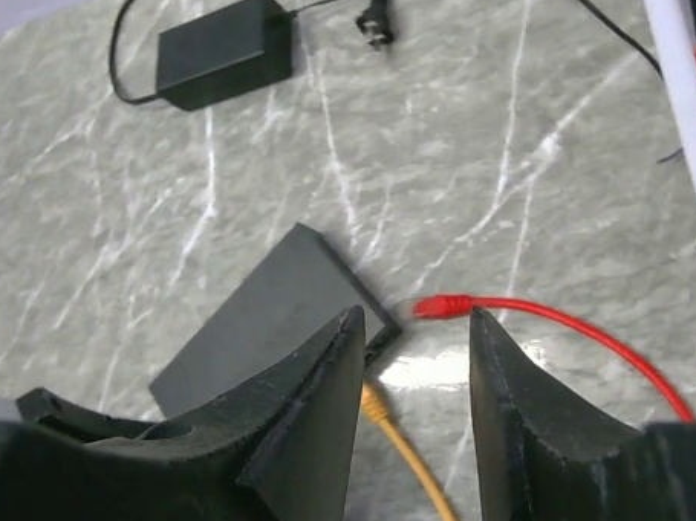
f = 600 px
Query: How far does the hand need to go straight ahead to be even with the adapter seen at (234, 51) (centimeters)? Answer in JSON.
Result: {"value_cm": 32}
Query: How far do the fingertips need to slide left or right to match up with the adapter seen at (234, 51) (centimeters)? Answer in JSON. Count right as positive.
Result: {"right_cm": -15}
